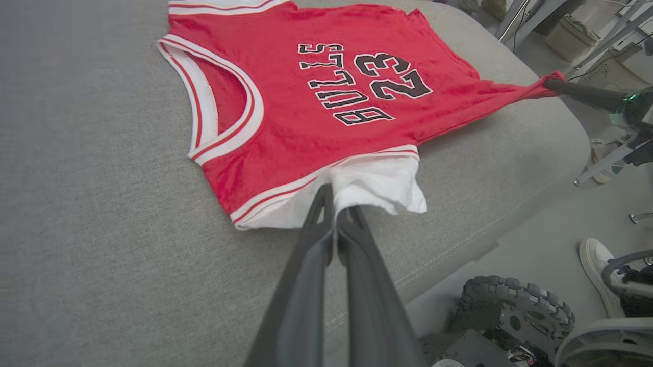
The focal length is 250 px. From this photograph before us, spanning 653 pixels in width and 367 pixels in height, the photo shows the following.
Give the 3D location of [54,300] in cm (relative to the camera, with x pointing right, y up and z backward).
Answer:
(-18.7, -8.6, -15.8)

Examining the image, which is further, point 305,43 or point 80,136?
point 305,43

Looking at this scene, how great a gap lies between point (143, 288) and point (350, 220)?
0.591ft

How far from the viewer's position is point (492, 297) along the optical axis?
1.624 feet

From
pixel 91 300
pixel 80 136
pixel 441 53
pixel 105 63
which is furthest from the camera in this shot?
pixel 441 53

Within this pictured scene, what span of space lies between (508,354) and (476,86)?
1.612ft

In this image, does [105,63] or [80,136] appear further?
[105,63]

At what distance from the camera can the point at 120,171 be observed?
0.665 feet

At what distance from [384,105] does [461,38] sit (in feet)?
1.10

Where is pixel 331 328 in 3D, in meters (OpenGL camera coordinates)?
(0.004, -0.124, -0.198)

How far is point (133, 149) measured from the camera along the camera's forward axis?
0.21 metres

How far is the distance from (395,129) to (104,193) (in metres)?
0.28

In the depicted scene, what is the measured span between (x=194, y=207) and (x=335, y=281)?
0.447 feet

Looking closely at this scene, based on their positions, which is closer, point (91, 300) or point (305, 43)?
point (91, 300)

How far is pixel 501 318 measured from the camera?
0.45m

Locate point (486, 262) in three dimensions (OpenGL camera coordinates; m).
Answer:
(0.464, -0.253, -0.707)

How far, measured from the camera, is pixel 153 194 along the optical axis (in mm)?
202

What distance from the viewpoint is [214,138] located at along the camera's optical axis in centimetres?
22.9

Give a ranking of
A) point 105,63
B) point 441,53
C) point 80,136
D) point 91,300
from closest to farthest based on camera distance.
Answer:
point 91,300 → point 80,136 → point 105,63 → point 441,53

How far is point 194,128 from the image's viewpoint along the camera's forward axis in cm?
23.4

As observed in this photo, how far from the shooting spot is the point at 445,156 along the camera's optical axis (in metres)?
0.32

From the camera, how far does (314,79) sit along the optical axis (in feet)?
1.01

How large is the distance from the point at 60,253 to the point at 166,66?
0.656 ft
